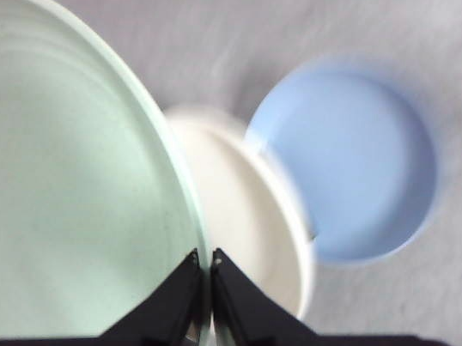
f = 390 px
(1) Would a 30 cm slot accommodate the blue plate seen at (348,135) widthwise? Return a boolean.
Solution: true
